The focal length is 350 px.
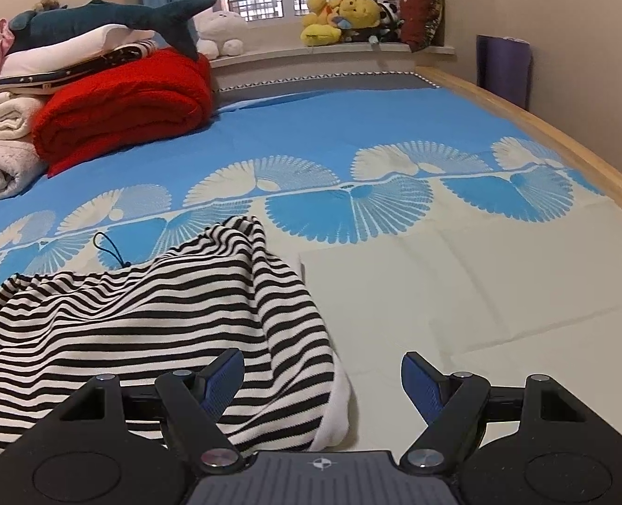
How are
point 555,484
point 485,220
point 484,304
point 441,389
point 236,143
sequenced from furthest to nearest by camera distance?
1. point 236,143
2. point 485,220
3. point 484,304
4. point 441,389
5. point 555,484

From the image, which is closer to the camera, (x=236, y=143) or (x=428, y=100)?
(x=236, y=143)

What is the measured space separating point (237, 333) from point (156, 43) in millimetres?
1098

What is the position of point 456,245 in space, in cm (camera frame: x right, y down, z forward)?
(18.6, -1.1, 42.1)

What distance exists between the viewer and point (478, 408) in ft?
0.232

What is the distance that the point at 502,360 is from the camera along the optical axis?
283 mm

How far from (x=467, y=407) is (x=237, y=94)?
1.325m

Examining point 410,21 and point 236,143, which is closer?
point 236,143

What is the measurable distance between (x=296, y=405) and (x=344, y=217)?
12.08 inches

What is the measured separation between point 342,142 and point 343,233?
34.0cm

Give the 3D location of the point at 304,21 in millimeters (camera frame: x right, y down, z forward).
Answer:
(-37, -1042, 1324)

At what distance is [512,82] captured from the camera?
3.495 ft

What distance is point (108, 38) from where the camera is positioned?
771 mm

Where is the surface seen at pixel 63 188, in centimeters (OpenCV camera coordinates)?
(-67.4, -18.5, 76.7)

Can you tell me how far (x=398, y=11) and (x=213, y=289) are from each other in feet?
5.129

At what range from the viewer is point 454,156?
63.6 cm

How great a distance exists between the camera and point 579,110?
863mm

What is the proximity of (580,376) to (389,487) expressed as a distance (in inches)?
13.03

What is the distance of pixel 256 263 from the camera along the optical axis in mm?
338

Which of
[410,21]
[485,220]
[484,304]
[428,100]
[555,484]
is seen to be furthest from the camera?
[410,21]

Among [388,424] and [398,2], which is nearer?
[388,424]

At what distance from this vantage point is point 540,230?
0.431 meters

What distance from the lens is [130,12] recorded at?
0.823 meters
